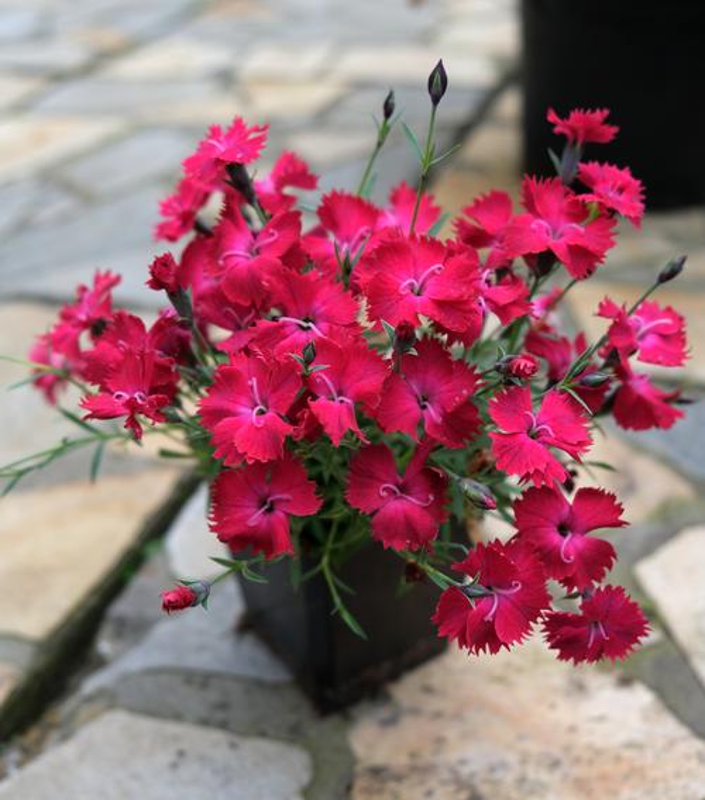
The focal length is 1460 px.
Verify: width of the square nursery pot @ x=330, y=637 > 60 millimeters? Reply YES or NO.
YES.
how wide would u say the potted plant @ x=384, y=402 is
Approx. 233 millimeters.
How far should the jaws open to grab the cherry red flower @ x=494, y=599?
Approx. 42 millimeters.
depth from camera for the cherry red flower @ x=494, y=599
Approx. 534 millimeters.
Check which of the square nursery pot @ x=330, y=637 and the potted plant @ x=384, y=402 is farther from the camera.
The square nursery pot.
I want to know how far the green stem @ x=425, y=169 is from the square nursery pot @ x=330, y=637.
Approx. 237 millimeters.
